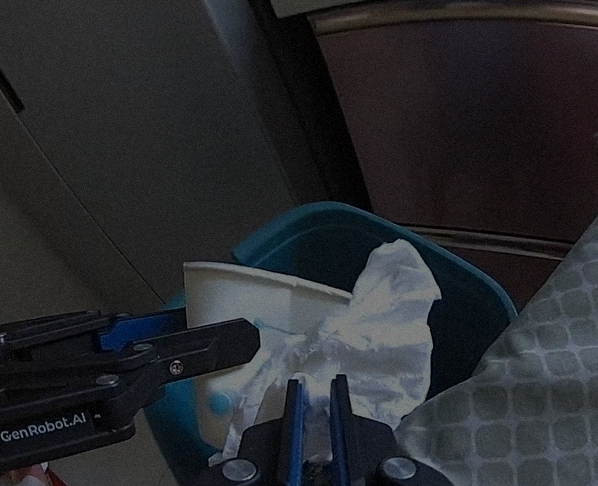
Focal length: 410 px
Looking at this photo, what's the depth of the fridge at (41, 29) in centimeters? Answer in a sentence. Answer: The camera is 44.6 cm from the fridge at (41, 29).
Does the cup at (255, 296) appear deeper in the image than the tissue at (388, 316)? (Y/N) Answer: Y.
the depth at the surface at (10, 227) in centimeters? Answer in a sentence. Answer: That's 98.2 cm.
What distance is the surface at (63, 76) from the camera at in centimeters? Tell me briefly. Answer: 50.4 cm or so.
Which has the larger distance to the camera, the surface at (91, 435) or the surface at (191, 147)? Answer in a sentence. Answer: The surface at (191, 147) is more distant.
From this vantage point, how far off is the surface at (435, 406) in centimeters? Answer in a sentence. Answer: It's roughly 11.4 cm from the lens.
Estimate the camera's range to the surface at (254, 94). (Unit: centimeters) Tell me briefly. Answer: Maybe 45.0 cm.
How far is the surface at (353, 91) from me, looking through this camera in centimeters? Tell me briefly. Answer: Estimated at 45.9 cm.
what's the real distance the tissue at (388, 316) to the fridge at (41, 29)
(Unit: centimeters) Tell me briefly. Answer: Estimated: 61.7 cm.
